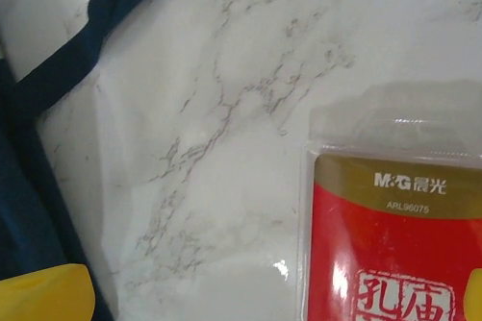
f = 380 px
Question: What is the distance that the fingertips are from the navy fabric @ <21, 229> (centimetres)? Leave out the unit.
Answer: 17.9

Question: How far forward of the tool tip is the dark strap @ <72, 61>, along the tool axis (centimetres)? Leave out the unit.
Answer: 15.5

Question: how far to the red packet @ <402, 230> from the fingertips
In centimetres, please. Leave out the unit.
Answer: 6.6

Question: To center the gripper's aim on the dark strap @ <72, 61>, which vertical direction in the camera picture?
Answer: up

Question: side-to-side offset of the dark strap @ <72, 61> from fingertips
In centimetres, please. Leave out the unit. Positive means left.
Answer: +12.6

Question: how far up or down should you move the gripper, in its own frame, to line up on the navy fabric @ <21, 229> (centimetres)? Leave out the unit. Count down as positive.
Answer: +5.7

